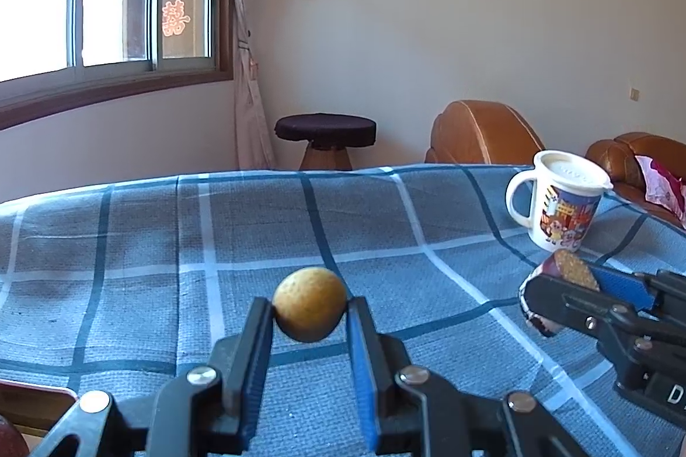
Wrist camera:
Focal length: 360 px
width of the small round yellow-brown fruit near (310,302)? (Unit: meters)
About 0.023 m across.
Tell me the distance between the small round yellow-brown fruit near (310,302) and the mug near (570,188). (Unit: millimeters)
roughly 333 mm
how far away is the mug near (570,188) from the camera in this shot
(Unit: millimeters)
Approximately 298 mm.
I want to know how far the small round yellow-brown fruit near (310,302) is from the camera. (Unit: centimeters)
11.3 cm, roughly.
